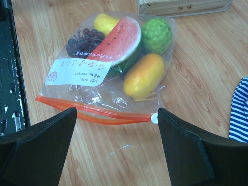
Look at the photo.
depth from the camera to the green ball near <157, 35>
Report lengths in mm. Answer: 306 millimetres
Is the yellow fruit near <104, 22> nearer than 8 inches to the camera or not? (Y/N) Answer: N
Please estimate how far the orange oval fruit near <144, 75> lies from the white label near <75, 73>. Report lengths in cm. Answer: 12.4 centimetres
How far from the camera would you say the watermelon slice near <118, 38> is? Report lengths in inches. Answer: 11.5 inches
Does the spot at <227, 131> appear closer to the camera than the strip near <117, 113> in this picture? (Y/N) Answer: N
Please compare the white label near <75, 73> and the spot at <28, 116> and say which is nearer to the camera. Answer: The white label near <75, 73>
